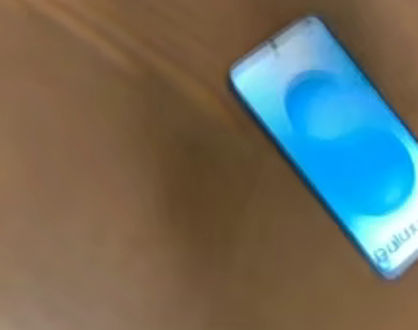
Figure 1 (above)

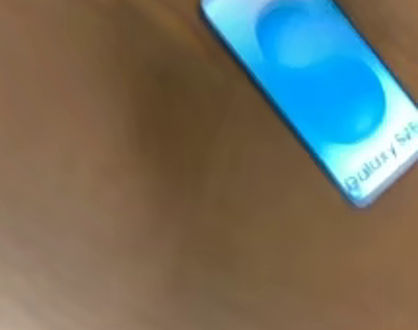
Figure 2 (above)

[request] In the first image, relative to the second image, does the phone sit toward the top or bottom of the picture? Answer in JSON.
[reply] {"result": "bottom"}
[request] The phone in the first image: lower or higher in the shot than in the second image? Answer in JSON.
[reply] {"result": "lower"}
